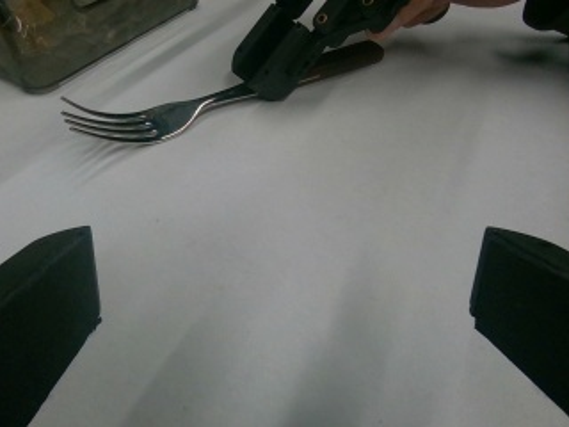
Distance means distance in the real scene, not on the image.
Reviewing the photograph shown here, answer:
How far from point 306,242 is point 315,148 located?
0.06 m

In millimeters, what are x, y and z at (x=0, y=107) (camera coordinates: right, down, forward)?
(-140, -53, 178)

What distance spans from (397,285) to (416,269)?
0.042ft

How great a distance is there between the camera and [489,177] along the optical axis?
207 mm

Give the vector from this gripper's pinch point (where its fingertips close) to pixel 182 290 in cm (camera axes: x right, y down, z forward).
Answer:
(-3.6, 2.0, 2.1)

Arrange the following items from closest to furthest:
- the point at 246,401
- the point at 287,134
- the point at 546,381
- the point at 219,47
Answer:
the point at 546,381
the point at 246,401
the point at 287,134
the point at 219,47

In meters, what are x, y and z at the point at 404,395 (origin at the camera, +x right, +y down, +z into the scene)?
(0.038, 0.058, 0.127)

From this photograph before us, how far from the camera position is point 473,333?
14.6 centimetres

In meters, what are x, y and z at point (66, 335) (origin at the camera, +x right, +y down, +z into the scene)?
(-0.044, 0.025, 0.074)

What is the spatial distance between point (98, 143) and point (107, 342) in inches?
3.86

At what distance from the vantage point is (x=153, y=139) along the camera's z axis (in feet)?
0.59

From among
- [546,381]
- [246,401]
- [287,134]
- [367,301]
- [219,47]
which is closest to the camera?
[546,381]

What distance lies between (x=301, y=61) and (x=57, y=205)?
0.14 m

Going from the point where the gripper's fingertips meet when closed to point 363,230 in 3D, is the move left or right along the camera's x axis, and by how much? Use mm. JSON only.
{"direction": "right", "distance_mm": 34}

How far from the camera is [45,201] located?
14.8 cm

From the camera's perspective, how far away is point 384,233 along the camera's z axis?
0.17m

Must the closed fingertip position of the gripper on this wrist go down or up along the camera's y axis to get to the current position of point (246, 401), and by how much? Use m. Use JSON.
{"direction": "down", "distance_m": 0.050}

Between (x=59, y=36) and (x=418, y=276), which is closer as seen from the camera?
(x=418, y=276)

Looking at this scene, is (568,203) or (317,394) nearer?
(317,394)

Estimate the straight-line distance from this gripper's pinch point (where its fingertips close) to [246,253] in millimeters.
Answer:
40

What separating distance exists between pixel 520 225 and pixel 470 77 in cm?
13.0

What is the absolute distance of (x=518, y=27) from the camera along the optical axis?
0.34 m

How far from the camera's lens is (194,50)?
0.24m

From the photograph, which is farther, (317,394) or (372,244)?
(372,244)

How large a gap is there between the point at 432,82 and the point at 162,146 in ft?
0.59

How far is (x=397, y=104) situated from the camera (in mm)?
237

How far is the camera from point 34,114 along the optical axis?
17.9cm
